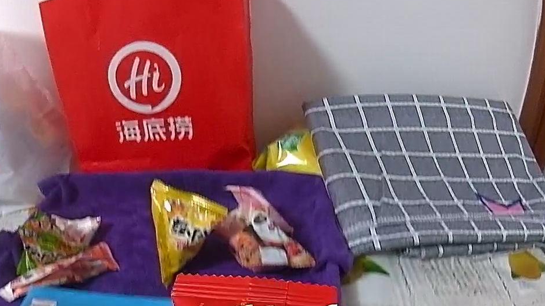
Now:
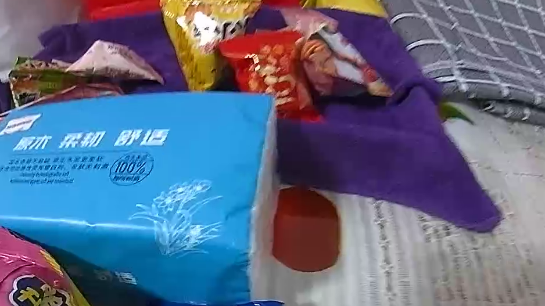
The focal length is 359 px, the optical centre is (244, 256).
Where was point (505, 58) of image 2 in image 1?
[426, 199]
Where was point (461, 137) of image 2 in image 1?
[369, 292]
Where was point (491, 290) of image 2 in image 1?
out of view
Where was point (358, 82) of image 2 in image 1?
[281, 263]
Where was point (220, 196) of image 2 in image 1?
out of view
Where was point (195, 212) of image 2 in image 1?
out of view
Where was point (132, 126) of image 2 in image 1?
out of view
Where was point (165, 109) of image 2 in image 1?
out of view
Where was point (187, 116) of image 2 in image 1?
out of view
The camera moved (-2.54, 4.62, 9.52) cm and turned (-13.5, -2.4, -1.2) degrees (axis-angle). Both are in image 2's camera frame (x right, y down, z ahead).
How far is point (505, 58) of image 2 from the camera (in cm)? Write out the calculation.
Match in image 1: (426, 199)
Lens distortion: too large to triangulate
Estimated depth ≈ 23.5 cm
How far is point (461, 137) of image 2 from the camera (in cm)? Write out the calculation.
Match in image 1: (369, 292)
Lens distortion: too large to triangulate
Estimated depth ≈ 21.4 cm
